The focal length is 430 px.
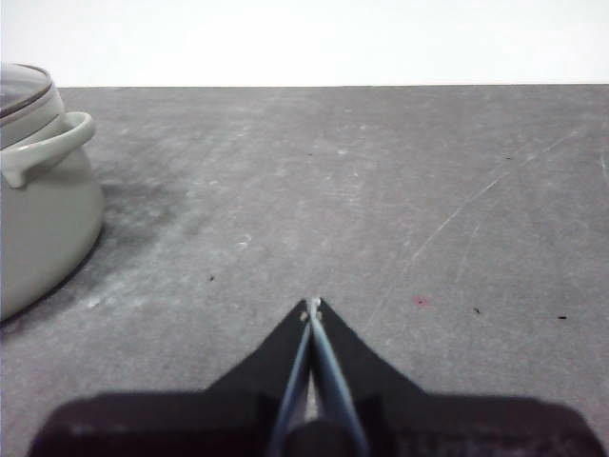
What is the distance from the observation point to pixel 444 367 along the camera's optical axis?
0.253m

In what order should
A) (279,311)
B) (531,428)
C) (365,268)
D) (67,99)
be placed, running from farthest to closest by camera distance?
(67,99) > (365,268) > (279,311) > (531,428)

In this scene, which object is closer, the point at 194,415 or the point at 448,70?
the point at 194,415

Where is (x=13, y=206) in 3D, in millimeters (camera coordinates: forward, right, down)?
(271, -188, -13)

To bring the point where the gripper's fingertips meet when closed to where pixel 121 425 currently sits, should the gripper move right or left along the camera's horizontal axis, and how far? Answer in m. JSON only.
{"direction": "left", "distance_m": 0.023}

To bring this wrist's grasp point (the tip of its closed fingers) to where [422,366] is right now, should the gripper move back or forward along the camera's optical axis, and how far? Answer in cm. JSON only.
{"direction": "forward", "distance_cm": 12.1}

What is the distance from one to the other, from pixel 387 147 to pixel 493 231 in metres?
0.198

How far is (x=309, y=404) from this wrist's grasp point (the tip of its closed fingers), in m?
0.126

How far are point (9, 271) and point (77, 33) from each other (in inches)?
26.42

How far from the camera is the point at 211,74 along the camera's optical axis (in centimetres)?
78.2

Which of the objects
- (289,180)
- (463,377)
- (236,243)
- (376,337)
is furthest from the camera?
(289,180)

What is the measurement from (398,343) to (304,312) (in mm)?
170

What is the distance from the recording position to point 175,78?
799 mm

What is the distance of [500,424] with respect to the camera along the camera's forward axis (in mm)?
53

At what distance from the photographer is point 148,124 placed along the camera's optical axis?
0.642 metres

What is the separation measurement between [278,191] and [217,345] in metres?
0.202

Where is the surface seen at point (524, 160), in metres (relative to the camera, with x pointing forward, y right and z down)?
(0.459, 0.226, -0.071)

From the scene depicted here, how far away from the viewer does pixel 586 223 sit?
0.359 m

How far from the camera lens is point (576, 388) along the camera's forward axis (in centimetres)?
23.5

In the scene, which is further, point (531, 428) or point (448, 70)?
point (448, 70)

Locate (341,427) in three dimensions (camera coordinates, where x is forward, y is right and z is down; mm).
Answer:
(84, 6, 39)

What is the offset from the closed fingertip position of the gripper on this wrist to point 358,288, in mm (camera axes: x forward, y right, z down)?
(179, 34, 19)

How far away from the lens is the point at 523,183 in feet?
1.380

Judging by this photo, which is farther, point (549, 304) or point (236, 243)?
point (236, 243)

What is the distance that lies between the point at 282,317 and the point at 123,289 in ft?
0.425

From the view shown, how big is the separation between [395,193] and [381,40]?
0.378 metres

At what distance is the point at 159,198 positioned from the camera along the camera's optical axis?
448 millimetres
